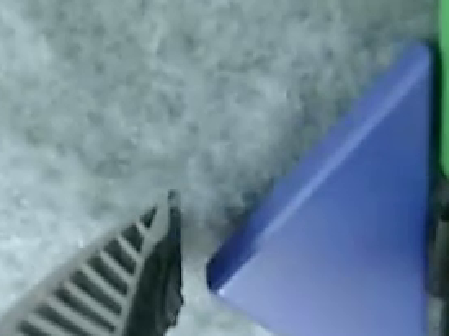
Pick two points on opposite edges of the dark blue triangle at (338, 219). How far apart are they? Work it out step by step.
Real span ≈ 2.9 cm
Endpoints: (248, 217), (430, 223)
Span in the image = √((430 - 248)² + (223 - 217)²) = 182 px
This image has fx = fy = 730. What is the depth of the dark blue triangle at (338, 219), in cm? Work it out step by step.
Distance = focal length × real span / span in the image = 730 × 2.9 / 182 = 11.6 cm
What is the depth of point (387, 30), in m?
0.11
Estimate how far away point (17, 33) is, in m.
0.11
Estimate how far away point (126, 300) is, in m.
0.10
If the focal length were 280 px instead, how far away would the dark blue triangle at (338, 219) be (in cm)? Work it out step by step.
Distance = focal length × real span / span in the image = 280 × 2.9 / 182 = 4.5 cm
